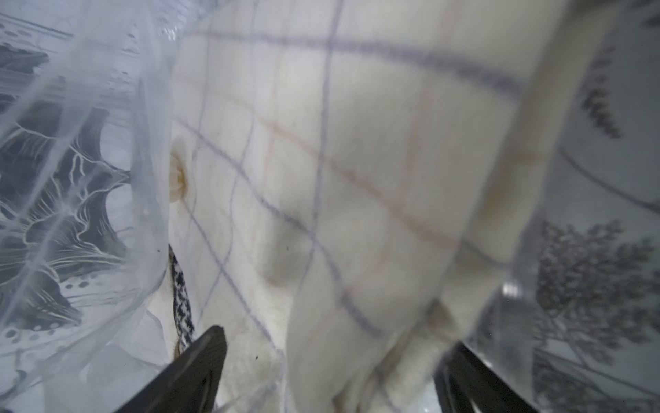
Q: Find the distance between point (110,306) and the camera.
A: 58.8cm.
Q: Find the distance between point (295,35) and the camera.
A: 7.9cm.
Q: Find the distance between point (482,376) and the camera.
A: 6.7cm.
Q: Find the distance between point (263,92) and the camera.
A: 10.1cm.
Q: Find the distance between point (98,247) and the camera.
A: 57.3cm.
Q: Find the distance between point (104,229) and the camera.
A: 58.1cm.
